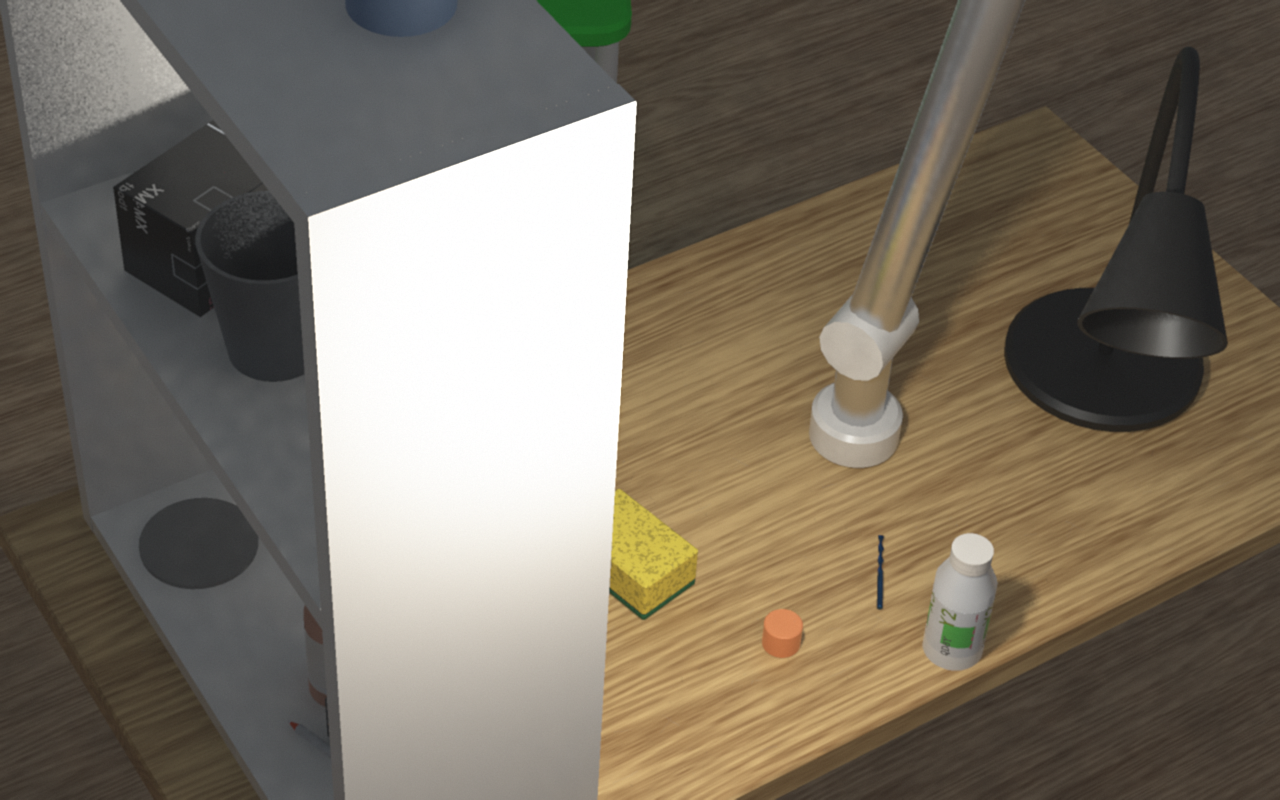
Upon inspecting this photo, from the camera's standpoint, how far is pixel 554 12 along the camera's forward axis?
303.6 centimetres

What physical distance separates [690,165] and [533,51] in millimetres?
2246

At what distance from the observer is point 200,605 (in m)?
1.860

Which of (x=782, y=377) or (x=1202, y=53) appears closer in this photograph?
(x=782, y=377)

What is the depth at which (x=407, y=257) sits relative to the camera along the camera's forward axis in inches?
50.40

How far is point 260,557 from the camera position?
1.896m

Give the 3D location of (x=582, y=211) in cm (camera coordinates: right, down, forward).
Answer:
(-3.0, -10.0, 133.1)

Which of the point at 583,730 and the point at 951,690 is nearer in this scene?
the point at 583,730

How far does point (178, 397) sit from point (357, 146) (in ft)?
1.193

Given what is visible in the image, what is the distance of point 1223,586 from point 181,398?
1.789 m

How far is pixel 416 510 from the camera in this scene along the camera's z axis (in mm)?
1415

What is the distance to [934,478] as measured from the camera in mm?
2010

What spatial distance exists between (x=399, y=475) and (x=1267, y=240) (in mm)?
2359

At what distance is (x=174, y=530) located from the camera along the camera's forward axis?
190.6cm

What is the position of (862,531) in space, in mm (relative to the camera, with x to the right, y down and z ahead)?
(174, 103, 1966)

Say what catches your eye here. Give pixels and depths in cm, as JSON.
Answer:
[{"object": "cylinder", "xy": [782, 633], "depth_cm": 185.8}]

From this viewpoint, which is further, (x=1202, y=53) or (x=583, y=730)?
(x=1202, y=53)

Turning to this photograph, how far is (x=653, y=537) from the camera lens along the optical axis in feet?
6.227
